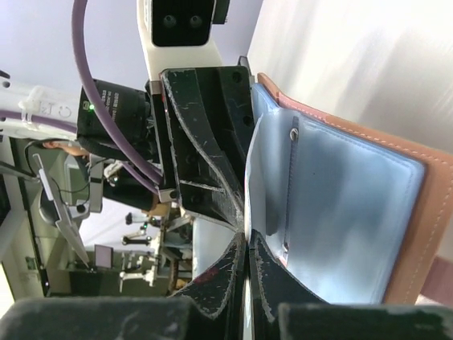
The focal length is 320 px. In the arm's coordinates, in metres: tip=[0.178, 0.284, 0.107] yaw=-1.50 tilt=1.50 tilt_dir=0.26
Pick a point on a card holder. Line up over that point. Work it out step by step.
Card holder: at (445, 176)
Going straight down, the gripper lands at: (406, 259)
Gap right in the picture ≈ 0.075 m
Gap up in the picture ≈ 0.000 m
Picture right, in the arm's axes = (cos(yaw), sin(yaw)) = (cos(-1.50), sin(-1.50)) = (0.071, -0.997)
Picture up, in the arm's axes = (-sin(yaw), cos(yaw)) = (0.997, 0.071)
Move = gap right · picture right + gap up · picture up = 0.075 · (0.071, -0.997) + 0.000 · (0.997, 0.071) = (0.005, -0.075) m
Goal = tip + move = (0.178, 0.284) + (0.005, -0.075) = (0.183, 0.209) m
Length of the move = √(0.005² + (-0.075)²) = 0.075 m
Lined up already (within 0.02 m)? 0.075 ≥ 0.02, so no
